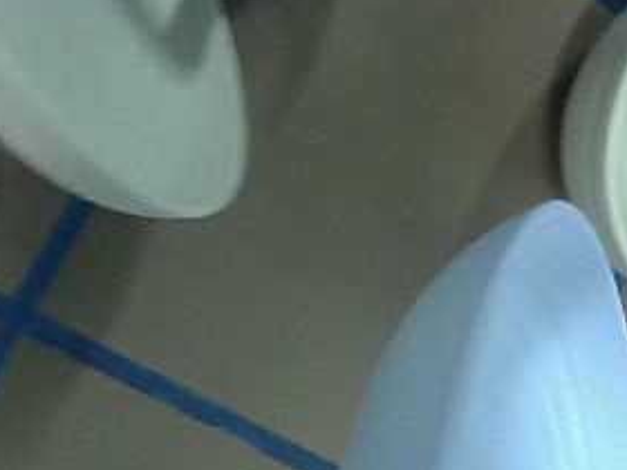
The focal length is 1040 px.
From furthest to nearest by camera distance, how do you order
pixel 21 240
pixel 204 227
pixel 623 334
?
pixel 204 227 → pixel 21 240 → pixel 623 334

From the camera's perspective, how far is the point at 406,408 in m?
0.147

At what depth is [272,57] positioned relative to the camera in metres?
0.407

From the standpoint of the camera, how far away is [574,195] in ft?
1.458

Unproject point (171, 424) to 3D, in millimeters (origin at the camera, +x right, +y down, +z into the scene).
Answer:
(-57, 76, 413)

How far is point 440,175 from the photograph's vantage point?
0.445 metres

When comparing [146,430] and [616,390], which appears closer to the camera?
[616,390]

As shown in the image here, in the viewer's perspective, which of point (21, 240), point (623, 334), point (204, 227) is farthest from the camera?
point (204, 227)

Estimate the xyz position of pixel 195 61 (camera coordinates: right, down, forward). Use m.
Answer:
(-0.042, -0.061, 0.368)

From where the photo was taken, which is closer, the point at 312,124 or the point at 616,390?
the point at 616,390

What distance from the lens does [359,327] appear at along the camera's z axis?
44.2cm

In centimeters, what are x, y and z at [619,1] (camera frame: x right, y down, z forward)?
(13.1, -10.0, 46.6)

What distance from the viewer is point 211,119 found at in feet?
1.205

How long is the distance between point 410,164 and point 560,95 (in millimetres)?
77

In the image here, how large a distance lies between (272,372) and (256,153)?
3.59 inches

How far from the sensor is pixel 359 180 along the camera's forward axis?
16.94 inches

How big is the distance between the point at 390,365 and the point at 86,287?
0.248m

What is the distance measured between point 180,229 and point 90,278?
40mm

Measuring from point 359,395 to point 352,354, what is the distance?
0.74 inches

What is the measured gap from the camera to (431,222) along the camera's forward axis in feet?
1.467

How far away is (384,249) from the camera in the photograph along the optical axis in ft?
1.445

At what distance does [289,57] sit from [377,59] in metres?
0.038

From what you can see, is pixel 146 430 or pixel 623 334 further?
pixel 146 430
